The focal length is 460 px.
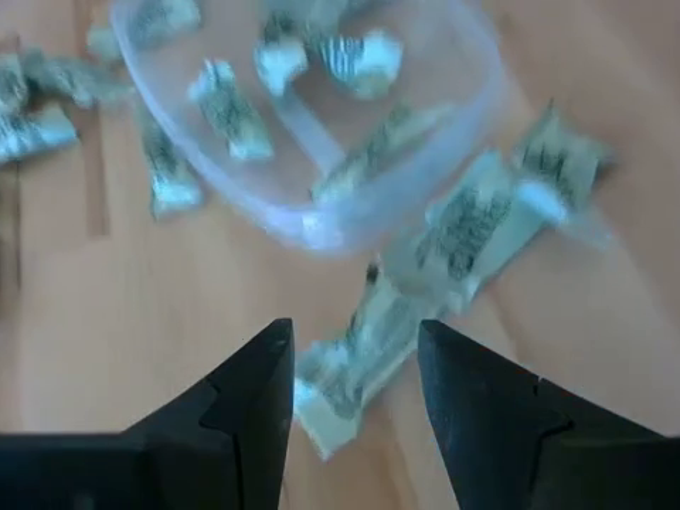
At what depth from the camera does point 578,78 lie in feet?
0.586

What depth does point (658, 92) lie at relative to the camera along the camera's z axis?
0.562 feet

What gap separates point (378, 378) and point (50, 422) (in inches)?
4.69

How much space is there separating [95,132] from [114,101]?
0.057 feet

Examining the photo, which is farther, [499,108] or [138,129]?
[138,129]

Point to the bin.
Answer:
(425,169)

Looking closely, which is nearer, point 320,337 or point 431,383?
point 431,383

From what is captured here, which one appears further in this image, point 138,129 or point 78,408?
point 138,129

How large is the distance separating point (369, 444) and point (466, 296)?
5.5 centimetres

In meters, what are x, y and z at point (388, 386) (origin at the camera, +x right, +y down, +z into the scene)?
(0.015, 0.041, 0.146)

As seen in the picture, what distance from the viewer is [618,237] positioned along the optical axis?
0.153 metres

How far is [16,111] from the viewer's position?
0.705 ft

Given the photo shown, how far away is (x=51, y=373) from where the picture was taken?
165mm

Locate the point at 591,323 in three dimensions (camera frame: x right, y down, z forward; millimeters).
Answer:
(77, 21, 144)

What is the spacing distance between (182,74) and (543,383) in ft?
0.678

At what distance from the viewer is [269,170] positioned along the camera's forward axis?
0.183 metres

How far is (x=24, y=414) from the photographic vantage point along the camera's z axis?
0.160 metres

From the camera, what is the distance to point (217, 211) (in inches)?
7.12
